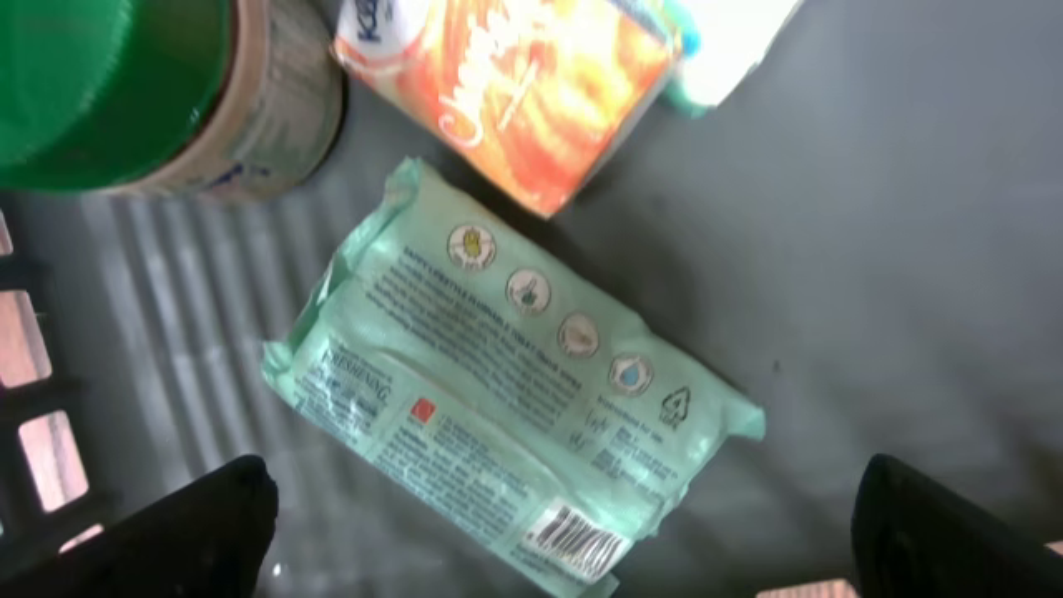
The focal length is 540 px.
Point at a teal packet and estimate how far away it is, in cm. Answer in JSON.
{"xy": [482, 372], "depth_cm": 14.5}
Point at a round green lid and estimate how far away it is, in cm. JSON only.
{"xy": [112, 63], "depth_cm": 7.9}
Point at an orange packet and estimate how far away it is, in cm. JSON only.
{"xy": [529, 77], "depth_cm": 12.5}
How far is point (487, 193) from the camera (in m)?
0.160
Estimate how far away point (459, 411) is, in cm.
14.6
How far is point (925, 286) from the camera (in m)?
0.162
